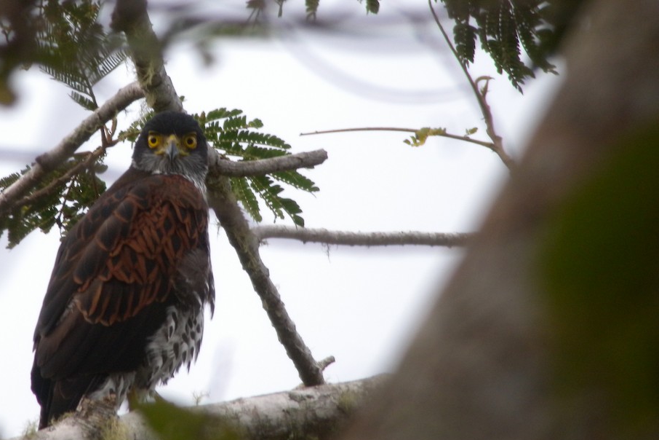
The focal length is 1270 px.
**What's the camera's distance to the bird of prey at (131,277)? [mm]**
It's roughly 1660 mm from the lens.

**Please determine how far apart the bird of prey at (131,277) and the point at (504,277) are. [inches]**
~39.5 in

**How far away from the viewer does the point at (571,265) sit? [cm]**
About 67.5 cm.

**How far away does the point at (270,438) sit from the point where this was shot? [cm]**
The point at (270,438) sits about 139.9 cm away.

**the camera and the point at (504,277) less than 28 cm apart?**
no

